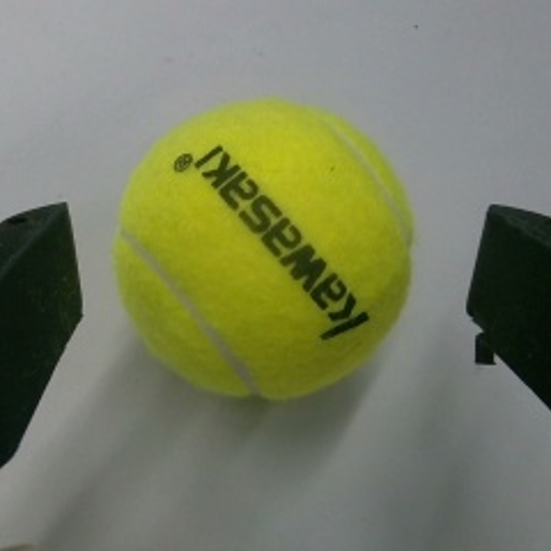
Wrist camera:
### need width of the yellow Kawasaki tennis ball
58mm

